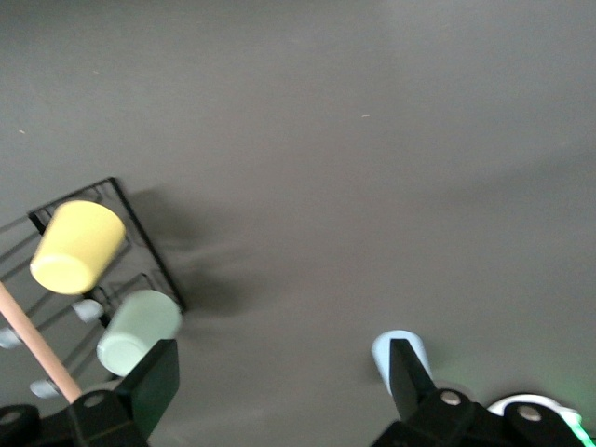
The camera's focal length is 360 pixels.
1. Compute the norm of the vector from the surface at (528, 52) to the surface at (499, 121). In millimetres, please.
84 mm
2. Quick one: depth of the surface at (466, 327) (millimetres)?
581 mm
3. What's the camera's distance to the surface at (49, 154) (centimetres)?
47.4 cm
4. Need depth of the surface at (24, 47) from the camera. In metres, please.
0.429 m
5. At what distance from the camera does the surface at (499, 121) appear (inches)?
18.3 in
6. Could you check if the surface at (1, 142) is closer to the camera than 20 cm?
no
